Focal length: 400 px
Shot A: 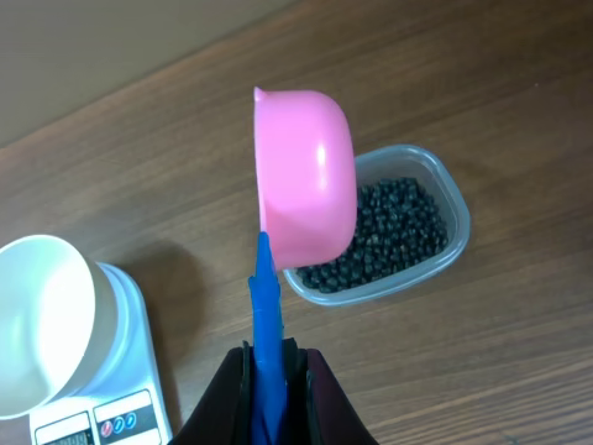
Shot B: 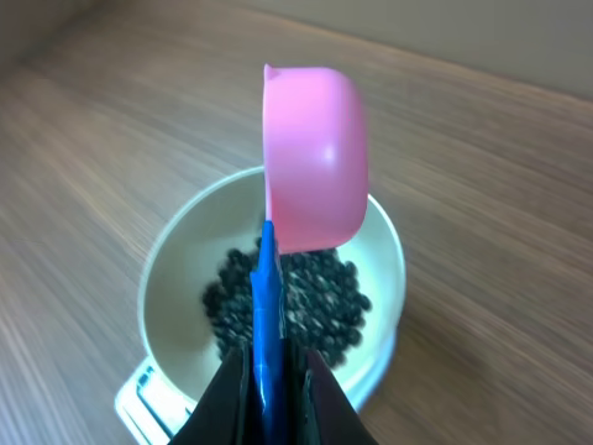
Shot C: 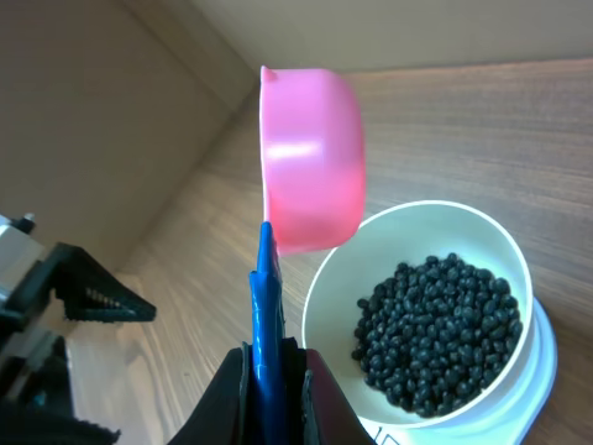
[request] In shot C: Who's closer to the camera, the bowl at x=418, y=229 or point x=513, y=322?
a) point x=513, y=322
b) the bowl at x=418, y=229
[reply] a) point x=513, y=322
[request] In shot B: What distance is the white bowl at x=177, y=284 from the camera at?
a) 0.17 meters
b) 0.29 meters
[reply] b) 0.29 meters
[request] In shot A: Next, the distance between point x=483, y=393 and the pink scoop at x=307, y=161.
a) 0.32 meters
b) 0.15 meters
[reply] a) 0.32 meters
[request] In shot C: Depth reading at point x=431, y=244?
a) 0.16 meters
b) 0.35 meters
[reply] b) 0.35 meters
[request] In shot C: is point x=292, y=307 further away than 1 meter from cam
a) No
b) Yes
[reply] a) No
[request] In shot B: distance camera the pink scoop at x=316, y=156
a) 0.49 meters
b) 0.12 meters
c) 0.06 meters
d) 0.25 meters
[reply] b) 0.12 meters
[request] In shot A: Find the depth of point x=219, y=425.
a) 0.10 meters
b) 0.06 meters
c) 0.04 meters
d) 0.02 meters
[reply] b) 0.06 meters
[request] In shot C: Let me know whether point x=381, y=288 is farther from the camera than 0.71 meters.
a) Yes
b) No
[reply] b) No
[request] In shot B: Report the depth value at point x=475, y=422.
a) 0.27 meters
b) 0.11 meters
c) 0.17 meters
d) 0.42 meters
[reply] a) 0.27 meters
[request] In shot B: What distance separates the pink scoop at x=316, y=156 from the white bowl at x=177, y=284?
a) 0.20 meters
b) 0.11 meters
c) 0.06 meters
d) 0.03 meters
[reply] a) 0.20 meters
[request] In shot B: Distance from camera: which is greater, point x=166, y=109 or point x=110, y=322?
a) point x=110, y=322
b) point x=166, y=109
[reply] b) point x=166, y=109
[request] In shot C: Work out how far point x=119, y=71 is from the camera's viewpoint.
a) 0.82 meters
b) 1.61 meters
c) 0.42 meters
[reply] a) 0.82 meters
